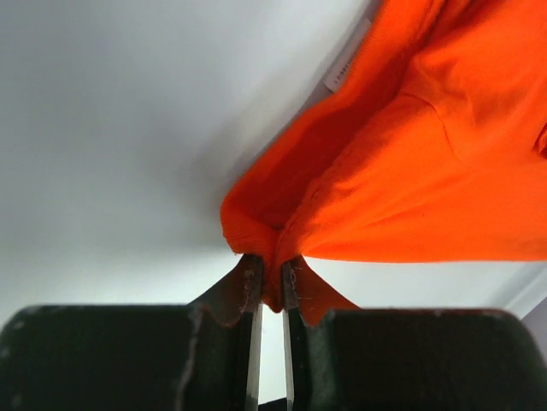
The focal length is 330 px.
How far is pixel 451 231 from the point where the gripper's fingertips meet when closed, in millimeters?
131

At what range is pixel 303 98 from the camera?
118 millimetres

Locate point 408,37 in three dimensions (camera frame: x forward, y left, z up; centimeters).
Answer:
(11.9, -4.8, 6.0)

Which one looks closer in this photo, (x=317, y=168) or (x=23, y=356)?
(x=23, y=356)

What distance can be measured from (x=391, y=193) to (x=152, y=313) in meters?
0.133

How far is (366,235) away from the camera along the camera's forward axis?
6.57 inches

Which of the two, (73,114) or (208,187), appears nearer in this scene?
(73,114)

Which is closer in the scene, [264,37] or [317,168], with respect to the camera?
[264,37]

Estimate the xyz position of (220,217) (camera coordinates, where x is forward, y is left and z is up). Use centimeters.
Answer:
(13.0, 2.2, -0.5)

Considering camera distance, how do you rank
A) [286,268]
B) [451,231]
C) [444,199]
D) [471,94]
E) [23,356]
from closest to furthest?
1. [23,356]
2. [286,268]
3. [471,94]
4. [444,199]
5. [451,231]

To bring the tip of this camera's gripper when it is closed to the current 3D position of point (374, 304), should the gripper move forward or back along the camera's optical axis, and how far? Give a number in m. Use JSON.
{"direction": "forward", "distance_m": 0.115}

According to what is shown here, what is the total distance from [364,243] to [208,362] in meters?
0.136

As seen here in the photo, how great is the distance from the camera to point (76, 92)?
0.278 feet

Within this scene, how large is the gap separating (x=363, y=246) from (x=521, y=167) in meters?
0.114

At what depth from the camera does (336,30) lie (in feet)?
0.355

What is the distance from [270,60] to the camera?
104 mm

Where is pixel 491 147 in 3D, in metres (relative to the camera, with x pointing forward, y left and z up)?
(0.166, -0.107, 0.028)

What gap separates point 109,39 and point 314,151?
7.6 centimetres

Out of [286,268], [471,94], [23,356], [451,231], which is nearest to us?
[23,356]

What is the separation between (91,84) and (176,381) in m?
0.079

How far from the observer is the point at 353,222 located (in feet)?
0.479

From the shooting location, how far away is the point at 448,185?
0.573 ft

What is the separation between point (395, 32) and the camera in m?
0.116

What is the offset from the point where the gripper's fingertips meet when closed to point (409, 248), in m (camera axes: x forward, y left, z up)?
(0.052, -0.083, -0.010)

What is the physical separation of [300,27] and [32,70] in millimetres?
73

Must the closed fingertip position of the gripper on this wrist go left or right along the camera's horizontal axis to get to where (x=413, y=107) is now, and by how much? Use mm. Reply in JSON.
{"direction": "right", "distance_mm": 55}

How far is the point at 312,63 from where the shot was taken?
112mm
